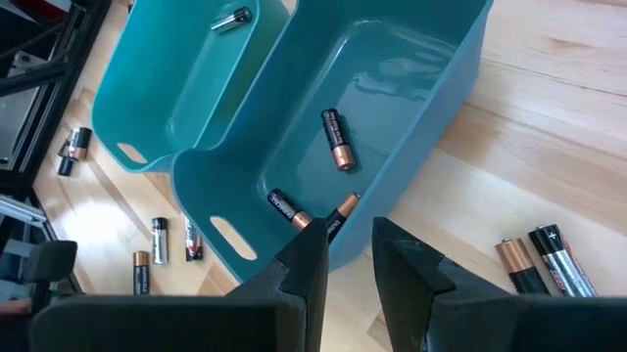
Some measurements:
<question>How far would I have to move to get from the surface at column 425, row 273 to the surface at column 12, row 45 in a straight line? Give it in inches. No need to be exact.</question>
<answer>41 in</answer>
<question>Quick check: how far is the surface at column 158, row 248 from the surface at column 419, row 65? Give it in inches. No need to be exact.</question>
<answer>12 in</answer>
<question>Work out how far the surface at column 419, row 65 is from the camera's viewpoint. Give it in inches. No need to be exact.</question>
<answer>9 in</answer>
